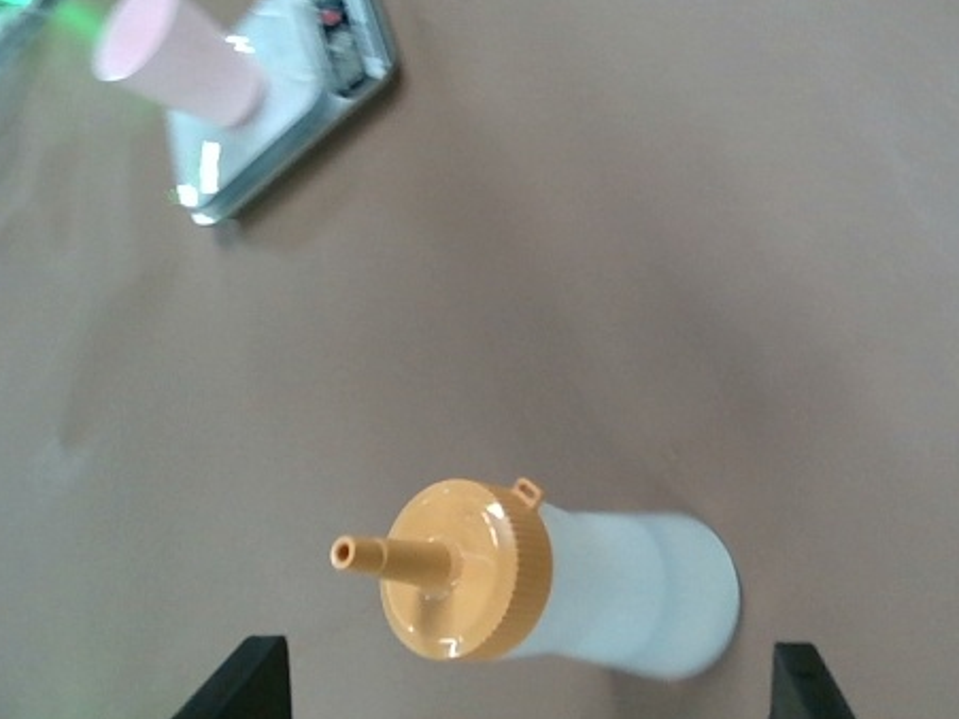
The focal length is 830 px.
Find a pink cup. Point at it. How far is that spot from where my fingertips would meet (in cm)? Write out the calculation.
Where the fingertips would meet: at (538, 658), depth ≈ 16.4 cm
Pink cup: at (158, 47), depth ≈ 52.4 cm
Forward = object depth - fingertip depth = 52.4 - 16.4 = 36.0 cm
Right of the fingertips ≈ -26.8 cm
Down from the fingertips ≈ -25.9 cm
Distance = √(forward² + right² + down²) = √(36.0² + (-26.8)² + (-25.9)²) = 51.8 cm
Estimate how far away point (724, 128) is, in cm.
42.9
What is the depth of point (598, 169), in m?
0.464
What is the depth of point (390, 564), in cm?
22.2
